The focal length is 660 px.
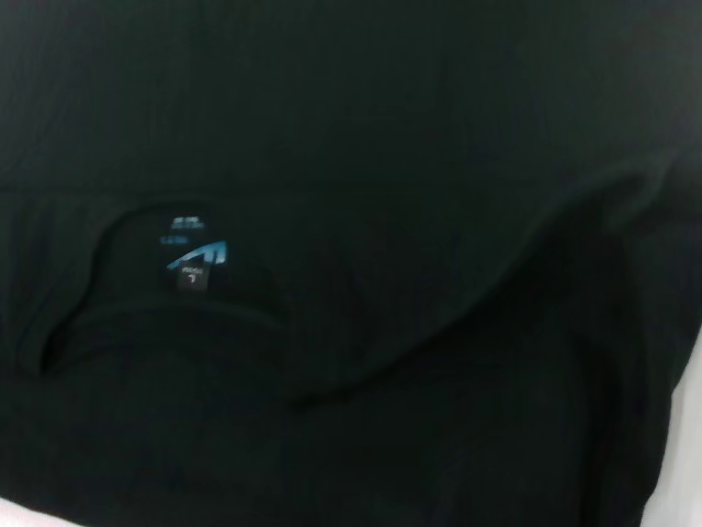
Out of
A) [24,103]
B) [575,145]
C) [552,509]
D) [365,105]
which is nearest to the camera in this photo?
[552,509]

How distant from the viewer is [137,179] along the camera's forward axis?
0.383 meters

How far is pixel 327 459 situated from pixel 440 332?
0.227ft

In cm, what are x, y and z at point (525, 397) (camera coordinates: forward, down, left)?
(24.5, 4.9, -6.2)

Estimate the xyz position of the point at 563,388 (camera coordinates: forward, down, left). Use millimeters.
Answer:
(240, 44, -74)

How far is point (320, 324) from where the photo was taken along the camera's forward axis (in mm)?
294

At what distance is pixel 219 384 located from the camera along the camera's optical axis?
12.09 inches

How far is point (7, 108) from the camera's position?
1.541 feet

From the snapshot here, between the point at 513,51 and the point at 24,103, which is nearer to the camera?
the point at 513,51

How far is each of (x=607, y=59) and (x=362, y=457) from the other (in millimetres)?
192

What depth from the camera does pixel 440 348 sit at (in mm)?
266

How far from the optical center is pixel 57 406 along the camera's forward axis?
1.146 ft

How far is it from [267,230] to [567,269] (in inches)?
5.74

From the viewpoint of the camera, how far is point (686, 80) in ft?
0.856

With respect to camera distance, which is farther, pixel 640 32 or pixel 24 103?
pixel 24 103

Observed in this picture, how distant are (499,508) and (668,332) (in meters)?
0.085

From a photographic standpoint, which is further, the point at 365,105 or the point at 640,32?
the point at 365,105

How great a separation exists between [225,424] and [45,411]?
117 millimetres

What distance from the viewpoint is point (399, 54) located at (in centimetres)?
33.0

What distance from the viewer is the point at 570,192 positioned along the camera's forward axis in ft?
0.868

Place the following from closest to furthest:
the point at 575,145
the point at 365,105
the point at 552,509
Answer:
the point at 552,509 → the point at 575,145 → the point at 365,105

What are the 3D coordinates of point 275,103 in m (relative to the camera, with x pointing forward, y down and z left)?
(0.356, -0.086, 0.044)

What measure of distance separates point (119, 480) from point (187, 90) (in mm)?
218
